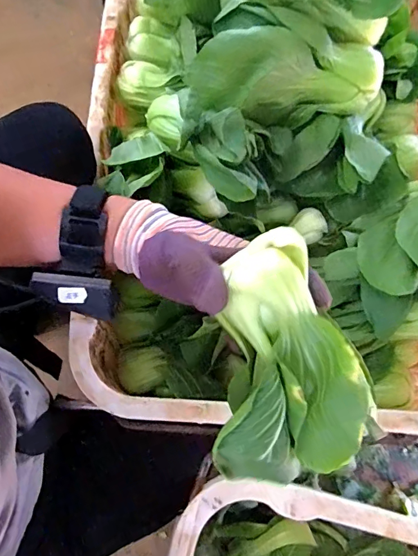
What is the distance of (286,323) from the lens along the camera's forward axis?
26.4 centimetres

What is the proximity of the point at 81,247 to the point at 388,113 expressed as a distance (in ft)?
1.557

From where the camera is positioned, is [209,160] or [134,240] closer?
[134,240]

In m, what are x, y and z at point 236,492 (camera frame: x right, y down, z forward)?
(0.024, 0.210, 0.392)

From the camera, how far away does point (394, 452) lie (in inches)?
30.50

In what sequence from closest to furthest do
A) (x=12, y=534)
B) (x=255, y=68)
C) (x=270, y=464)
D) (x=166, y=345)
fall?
(x=270, y=464), (x=12, y=534), (x=255, y=68), (x=166, y=345)

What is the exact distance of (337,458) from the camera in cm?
26.2

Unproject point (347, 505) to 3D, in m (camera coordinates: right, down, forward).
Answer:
(0.130, 0.223, 0.401)

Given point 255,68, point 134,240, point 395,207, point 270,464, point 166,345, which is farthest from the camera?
point 166,345

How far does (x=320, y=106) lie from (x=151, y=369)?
381 mm

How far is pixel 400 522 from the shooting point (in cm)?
39.8

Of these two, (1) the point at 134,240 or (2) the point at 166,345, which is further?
(2) the point at 166,345

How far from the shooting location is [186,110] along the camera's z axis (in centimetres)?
43.0

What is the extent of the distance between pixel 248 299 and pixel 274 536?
0.354 metres

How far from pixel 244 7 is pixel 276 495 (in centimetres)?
49.2

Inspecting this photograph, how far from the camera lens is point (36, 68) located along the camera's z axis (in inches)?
40.40

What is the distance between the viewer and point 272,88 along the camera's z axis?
1.551 feet

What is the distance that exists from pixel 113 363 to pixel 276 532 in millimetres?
288

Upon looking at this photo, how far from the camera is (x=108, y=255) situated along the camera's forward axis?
1.082ft

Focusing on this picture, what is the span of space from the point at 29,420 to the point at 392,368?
437mm

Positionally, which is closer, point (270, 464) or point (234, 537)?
point (270, 464)

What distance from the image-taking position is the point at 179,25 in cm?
56.9

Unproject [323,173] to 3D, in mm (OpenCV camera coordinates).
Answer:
(133, -123, 530)
